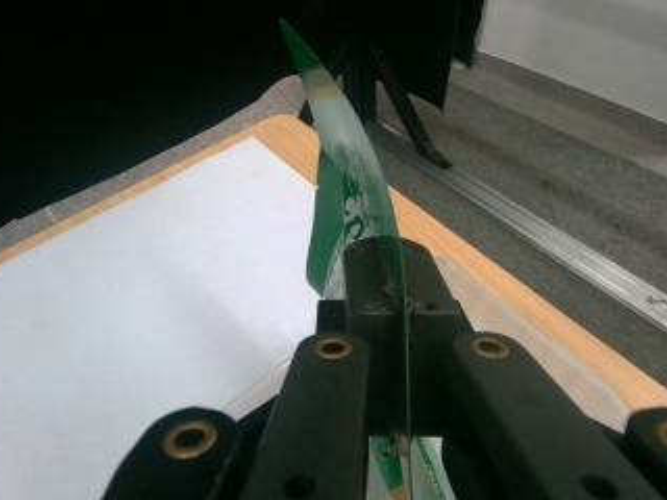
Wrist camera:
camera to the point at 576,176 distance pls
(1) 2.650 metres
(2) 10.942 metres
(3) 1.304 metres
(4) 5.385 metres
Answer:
(3)
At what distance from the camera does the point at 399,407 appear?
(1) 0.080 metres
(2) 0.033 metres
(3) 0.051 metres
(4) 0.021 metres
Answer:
(1)
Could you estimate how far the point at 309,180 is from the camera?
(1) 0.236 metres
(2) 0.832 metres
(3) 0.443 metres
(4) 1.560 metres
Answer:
(3)
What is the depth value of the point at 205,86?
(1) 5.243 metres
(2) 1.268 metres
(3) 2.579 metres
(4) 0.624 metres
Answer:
(2)
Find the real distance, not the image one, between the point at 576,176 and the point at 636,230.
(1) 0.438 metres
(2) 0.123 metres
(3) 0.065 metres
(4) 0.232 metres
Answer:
(4)
